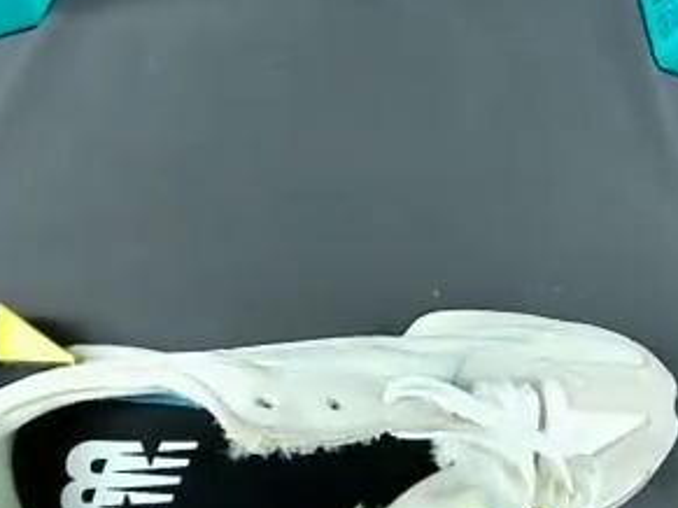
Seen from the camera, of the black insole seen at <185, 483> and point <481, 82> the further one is point <481, 82>.
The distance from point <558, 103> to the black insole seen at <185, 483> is 26.1 centimeters.
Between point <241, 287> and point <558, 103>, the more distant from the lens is point <558, 103>.
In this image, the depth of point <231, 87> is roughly 23.3 centimeters.
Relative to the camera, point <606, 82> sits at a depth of 26.0 centimeters.
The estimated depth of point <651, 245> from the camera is 23.6 centimeters.
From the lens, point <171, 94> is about 23.0 centimeters away.
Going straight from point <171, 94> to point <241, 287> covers 10.5 centimeters.
